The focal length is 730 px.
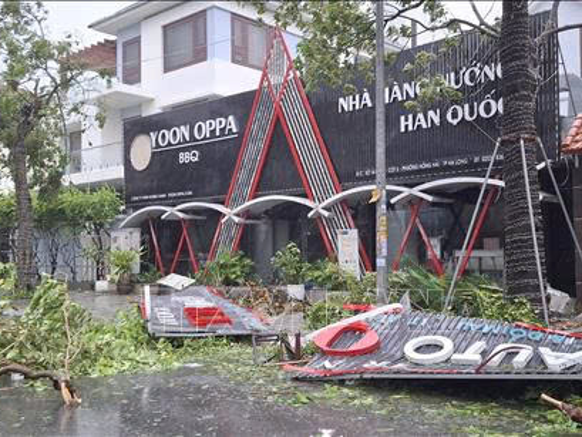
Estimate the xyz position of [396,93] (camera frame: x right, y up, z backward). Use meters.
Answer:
(2.32, 2.75, -15.89)

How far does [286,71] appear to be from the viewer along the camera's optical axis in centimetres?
1836

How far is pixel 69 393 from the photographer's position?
7.75 m

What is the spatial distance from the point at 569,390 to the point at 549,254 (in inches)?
296

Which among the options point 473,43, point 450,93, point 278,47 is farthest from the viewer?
point 278,47

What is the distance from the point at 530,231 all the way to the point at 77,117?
1887 centimetres

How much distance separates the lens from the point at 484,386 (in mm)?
7240

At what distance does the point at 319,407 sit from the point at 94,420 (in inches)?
84.3

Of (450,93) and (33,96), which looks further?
(33,96)

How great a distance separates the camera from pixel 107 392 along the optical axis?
828 cm

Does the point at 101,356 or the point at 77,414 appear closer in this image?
the point at 77,414

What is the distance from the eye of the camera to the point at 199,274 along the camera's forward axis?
19012 millimetres

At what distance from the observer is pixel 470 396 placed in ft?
23.6

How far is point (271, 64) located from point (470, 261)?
292 inches

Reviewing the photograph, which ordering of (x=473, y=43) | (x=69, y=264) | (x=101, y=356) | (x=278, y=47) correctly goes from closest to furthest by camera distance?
(x=101, y=356) < (x=473, y=43) < (x=278, y=47) < (x=69, y=264)

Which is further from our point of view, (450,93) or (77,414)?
(450,93)

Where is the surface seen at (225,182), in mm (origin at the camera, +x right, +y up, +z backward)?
(-1785, 973, -19915)

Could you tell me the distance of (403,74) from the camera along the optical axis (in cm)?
1582

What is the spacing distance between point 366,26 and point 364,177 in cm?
479

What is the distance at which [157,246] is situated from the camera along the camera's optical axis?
2171 cm

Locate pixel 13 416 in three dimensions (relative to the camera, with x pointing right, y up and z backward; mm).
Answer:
(-2738, -1953, -7264)

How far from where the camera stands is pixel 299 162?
17815 mm

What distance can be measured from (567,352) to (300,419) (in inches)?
108
